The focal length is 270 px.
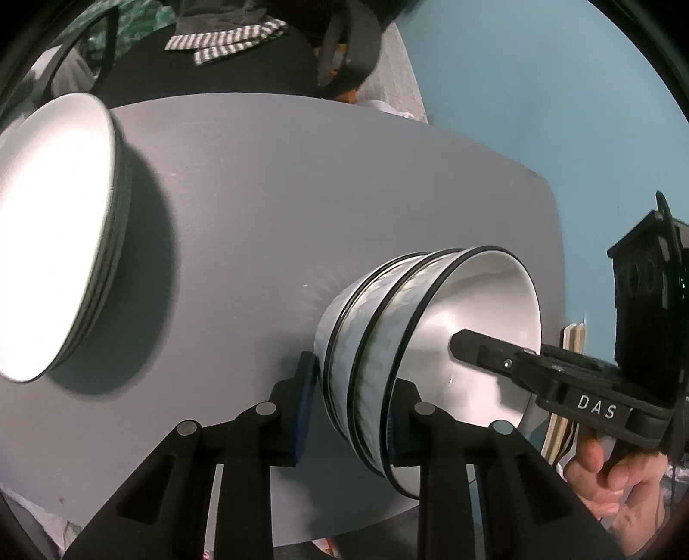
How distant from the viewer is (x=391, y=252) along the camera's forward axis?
17.8 cm

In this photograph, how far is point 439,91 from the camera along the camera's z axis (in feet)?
1.539

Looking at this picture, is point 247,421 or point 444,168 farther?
point 444,168

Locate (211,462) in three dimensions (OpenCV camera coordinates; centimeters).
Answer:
(-4.2, 5.4, 6.3)

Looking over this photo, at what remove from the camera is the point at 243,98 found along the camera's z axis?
137mm

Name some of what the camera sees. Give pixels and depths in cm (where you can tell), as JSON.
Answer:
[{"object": "striped cloth", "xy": [224, 38]}, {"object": "grey table", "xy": [301, 194], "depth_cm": 15.4}]

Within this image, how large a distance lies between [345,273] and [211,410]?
120 mm

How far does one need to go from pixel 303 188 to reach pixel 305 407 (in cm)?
12.6

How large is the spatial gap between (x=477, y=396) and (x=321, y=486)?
0.427 feet

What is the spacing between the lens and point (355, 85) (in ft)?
0.908

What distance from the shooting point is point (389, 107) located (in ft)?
1.728

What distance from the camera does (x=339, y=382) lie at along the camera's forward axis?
10.2 centimetres

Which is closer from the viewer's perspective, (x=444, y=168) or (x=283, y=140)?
(x=283, y=140)

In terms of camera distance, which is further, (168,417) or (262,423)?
(168,417)

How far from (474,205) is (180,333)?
0.818 ft

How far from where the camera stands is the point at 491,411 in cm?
13.5

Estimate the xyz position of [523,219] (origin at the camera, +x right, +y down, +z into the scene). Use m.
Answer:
(0.206, -0.081, 0.244)

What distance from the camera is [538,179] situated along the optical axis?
0.878 ft
